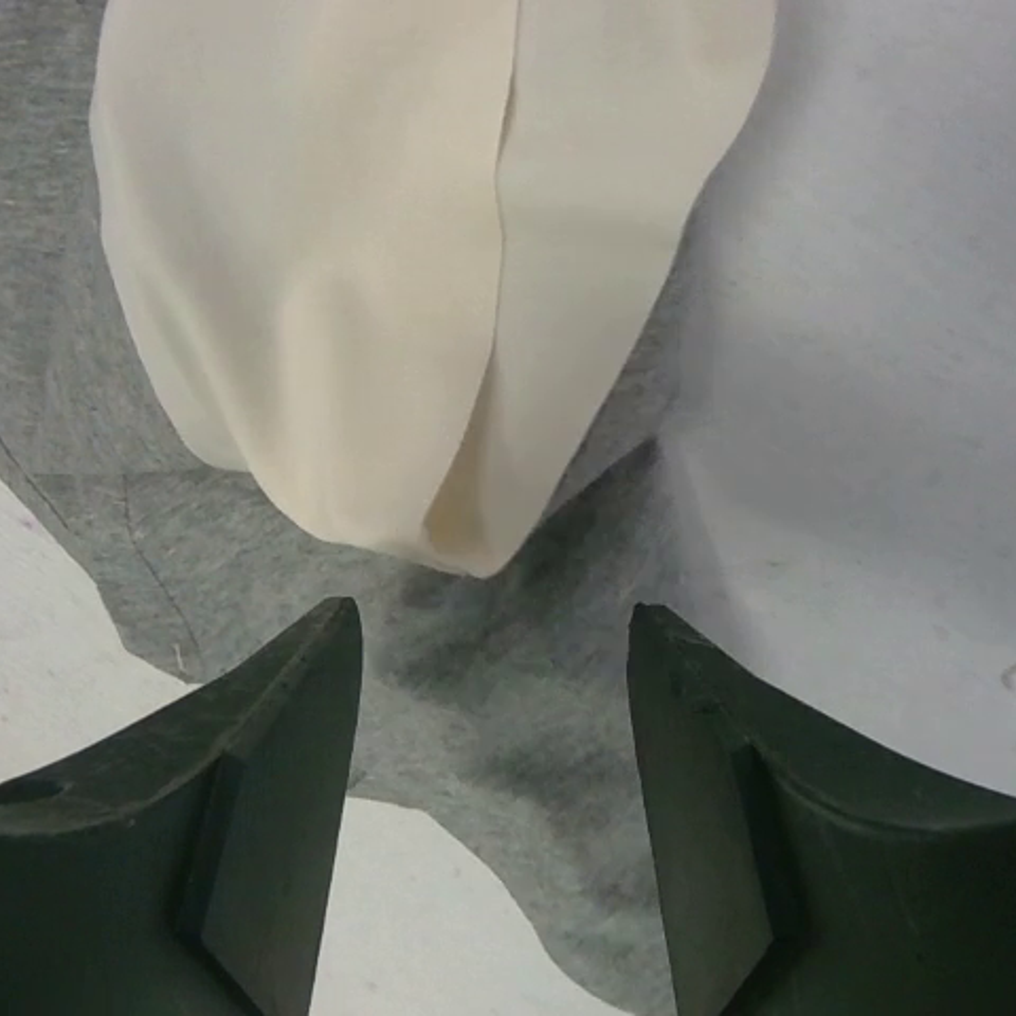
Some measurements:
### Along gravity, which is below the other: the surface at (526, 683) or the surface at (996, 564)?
surface at (996, 564)

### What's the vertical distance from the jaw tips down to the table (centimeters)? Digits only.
4.2

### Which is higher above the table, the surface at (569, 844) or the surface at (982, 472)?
surface at (569, 844)

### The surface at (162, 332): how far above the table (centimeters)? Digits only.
2.6

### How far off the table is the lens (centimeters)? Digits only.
15.6

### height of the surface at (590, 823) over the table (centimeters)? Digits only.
3.3

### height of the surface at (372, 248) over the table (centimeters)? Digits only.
2.0

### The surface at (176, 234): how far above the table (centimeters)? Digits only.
2.5

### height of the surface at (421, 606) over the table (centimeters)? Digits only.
2.3

